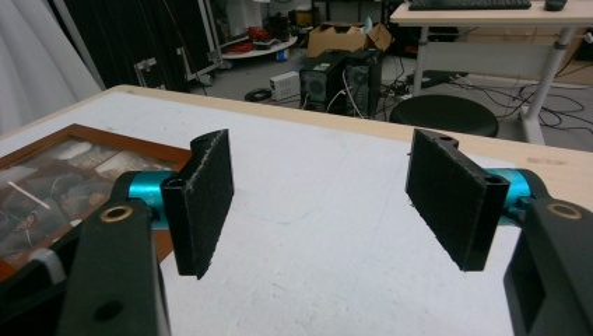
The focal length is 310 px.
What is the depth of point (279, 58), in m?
2.951
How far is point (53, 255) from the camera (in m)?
0.066
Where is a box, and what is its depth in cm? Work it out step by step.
Location: (332, 35)
Edges: (309, 41), (389, 33)
Apparent size = sqrt((389 - 309)^2 + (41 - 33)^2) = 80 px
Actual size: about 67.7 cm
Distance = focal length * actual size / apparent size = 310 * 67.7 / 80 = 262.3 cm
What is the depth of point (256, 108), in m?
0.574
